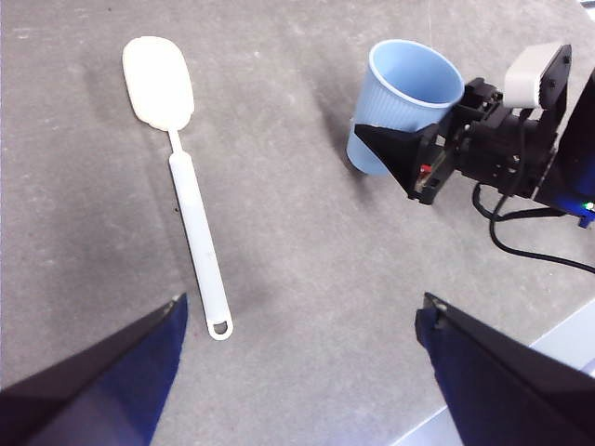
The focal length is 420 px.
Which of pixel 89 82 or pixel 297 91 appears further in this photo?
pixel 297 91

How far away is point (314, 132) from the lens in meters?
0.466

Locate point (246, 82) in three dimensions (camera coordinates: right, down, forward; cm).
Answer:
(-6.3, -15.6, 46.7)

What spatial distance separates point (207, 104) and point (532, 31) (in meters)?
0.589

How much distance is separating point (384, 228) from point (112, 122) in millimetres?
282

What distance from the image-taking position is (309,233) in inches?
16.02

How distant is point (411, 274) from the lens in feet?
1.392

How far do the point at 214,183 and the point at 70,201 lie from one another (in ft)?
0.394

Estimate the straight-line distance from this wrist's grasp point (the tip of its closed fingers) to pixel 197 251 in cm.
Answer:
23.0

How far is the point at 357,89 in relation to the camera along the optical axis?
0.518 metres

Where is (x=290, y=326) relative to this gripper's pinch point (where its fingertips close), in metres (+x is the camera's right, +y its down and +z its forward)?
(-0.012, 0.061, 0.229)

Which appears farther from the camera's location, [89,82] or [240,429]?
[89,82]

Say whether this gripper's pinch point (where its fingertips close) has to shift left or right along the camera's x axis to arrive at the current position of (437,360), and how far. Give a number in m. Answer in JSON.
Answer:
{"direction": "right", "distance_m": 0.035}

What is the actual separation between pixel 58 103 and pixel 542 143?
0.407 metres

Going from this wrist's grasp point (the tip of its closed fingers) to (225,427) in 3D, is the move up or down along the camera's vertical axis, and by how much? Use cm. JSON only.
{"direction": "down", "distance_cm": 12.4}

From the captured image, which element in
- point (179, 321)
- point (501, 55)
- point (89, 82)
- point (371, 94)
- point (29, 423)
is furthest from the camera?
point (501, 55)

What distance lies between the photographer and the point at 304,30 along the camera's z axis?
0.534 m

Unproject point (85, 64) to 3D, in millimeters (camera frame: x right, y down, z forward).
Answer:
(-212, -154, 410)

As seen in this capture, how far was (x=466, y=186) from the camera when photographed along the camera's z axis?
50.4 cm

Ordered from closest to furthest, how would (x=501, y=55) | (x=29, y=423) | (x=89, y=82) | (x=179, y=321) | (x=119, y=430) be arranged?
(x=29, y=423)
(x=119, y=430)
(x=179, y=321)
(x=89, y=82)
(x=501, y=55)

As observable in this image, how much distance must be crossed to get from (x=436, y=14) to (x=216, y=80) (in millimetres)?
384

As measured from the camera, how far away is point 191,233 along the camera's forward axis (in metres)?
0.350

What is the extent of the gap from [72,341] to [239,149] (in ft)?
0.735

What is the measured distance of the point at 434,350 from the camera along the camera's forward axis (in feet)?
0.367

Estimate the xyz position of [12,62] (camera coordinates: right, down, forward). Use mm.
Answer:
(-267, -148, 386)

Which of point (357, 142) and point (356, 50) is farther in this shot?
point (356, 50)

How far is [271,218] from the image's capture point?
1.317ft
